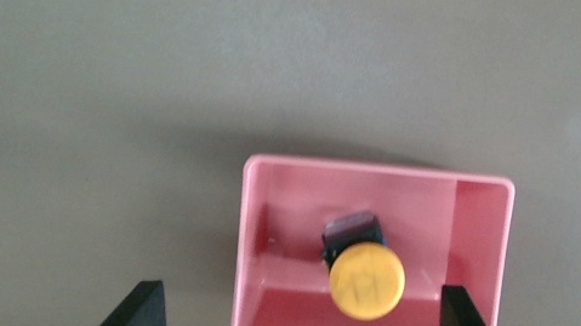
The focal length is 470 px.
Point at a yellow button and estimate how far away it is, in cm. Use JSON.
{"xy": [368, 274], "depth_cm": 23.7}
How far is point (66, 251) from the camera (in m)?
0.305
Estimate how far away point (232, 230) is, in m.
0.312
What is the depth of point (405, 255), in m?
0.320
